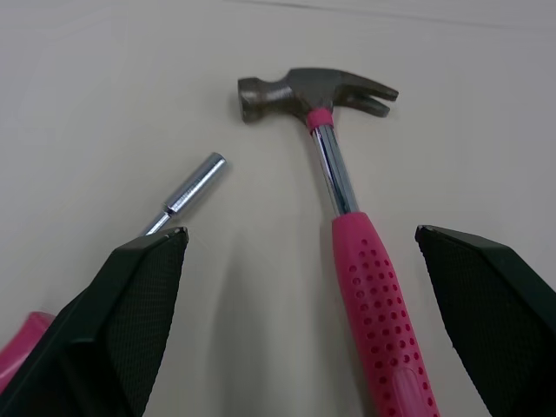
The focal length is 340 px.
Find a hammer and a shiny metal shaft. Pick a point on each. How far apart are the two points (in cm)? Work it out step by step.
Hammer: pixel (307, 95), depth: about 16.4 cm
Shiny metal shaft: pixel (334, 171), depth: about 15.1 cm
Difference across the image: about 4.0 cm
Depth difference = 16.4 - 15.1 = 1.3 cm
Straight-line distance = sqrt(difference across the image^2 + depth difference^2) = sqrt(4.0^2 + 1.3^2) = 4.2 cm
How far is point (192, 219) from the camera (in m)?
0.144
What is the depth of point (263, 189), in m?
0.151
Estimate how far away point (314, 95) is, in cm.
16.4
